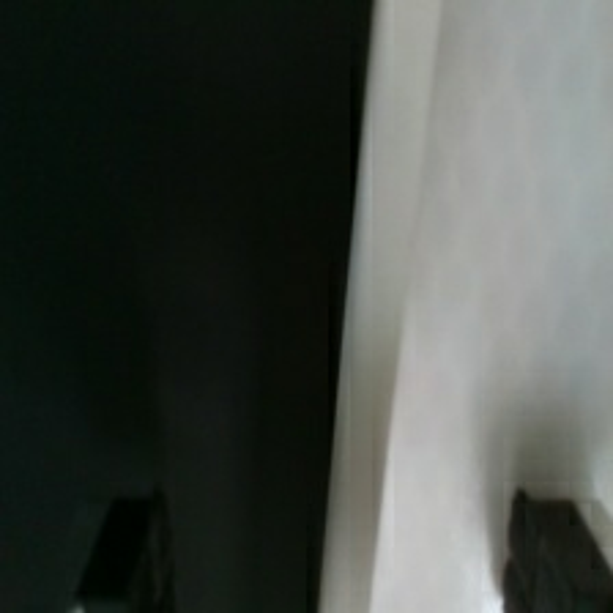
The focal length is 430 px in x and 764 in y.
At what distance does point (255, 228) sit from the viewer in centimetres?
8.4

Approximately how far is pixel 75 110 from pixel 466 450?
8.4 cm

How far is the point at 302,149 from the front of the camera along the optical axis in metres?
0.080

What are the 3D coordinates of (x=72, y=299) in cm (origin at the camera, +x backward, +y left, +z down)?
(-9.2, 5.0, 0.0)

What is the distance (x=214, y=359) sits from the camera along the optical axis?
0.090 m

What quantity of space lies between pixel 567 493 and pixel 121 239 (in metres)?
0.092

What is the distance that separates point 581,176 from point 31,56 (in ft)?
0.331

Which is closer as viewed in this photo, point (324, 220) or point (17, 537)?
point (324, 220)

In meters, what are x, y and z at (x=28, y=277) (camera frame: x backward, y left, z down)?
(-0.092, 0.060, -0.003)

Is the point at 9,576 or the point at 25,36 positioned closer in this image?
the point at 25,36

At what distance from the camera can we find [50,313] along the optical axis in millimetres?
93

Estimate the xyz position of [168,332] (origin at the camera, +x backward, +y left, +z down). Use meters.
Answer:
(-0.090, 0.030, 0.004)

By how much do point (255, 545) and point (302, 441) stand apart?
1.9 centimetres

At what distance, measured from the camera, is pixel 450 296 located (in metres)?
0.079

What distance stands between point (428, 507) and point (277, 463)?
3.1 centimetres

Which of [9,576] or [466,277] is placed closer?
[466,277]

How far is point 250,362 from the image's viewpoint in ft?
0.292

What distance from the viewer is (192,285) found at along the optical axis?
88mm

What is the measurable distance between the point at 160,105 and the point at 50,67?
0.86 inches

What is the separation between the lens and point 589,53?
7.0 cm

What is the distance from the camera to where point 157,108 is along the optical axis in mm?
82
